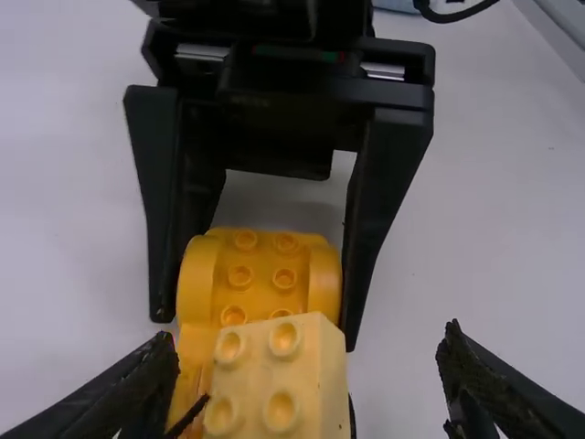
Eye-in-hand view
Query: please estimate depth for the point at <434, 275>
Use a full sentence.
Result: In this image, the depth of the point at <434, 275> is roughly 0.171 metres.
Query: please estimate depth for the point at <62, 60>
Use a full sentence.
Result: In this image, the depth of the point at <62, 60> is roughly 0.237 metres.
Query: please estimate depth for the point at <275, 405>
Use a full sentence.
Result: In this image, the depth of the point at <275, 405> is roughly 0.076 metres.
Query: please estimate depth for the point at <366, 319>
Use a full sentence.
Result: In this image, the depth of the point at <366, 319> is roughly 0.151 metres.
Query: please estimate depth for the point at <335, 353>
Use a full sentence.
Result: In this image, the depth of the point at <335, 353> is roughly 0.089 metres.
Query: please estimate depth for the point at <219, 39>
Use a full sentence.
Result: In this image, the depth of the point at <219, 39> is roughly 0.120 metres.
